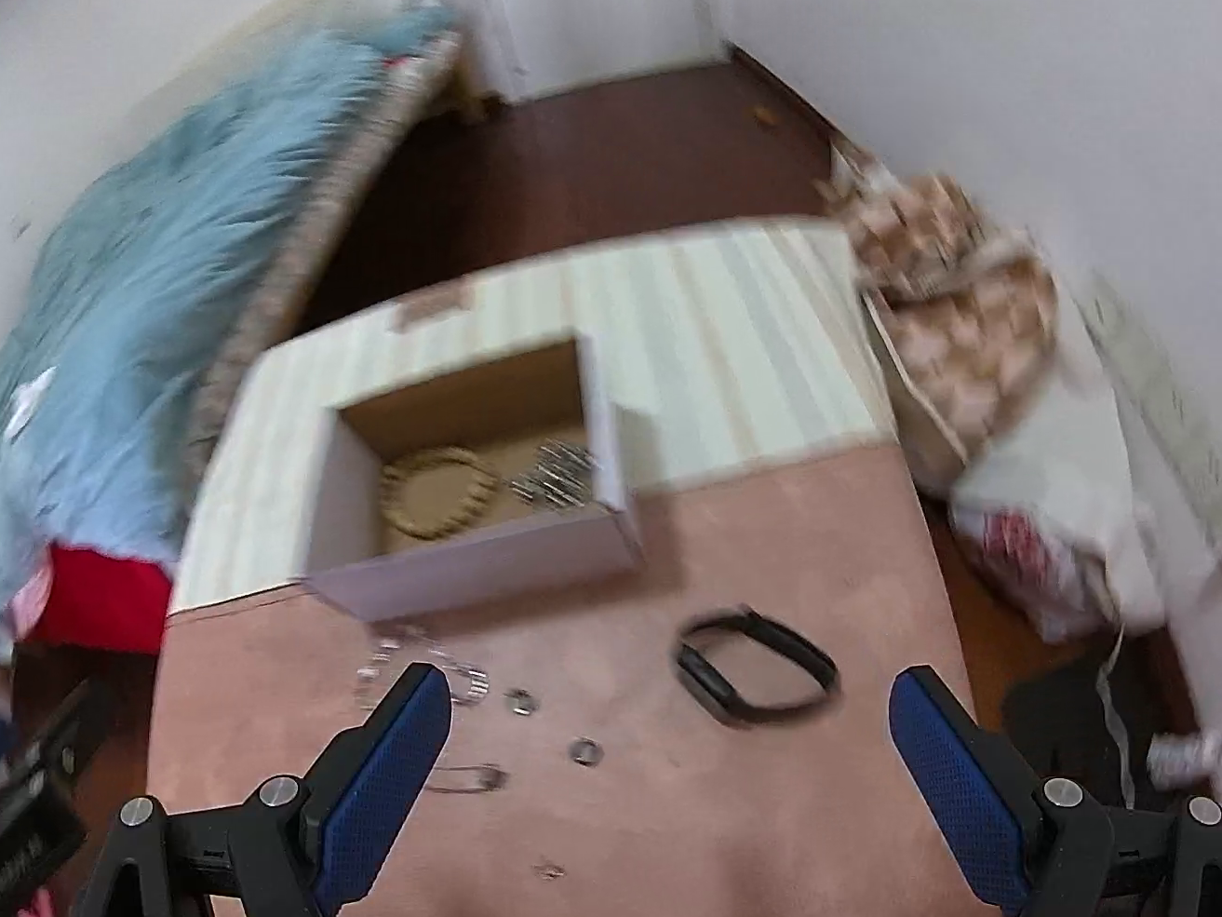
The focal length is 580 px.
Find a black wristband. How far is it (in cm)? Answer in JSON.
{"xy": [701, 678], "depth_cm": 26.5}
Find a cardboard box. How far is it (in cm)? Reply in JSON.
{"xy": [499, 410], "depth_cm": 34.8}
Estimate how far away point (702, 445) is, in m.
0.344
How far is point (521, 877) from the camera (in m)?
0.235
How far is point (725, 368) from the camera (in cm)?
37.3
